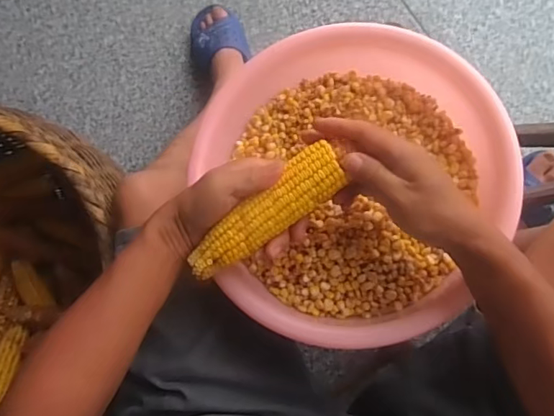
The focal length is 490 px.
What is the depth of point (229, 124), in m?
0.47
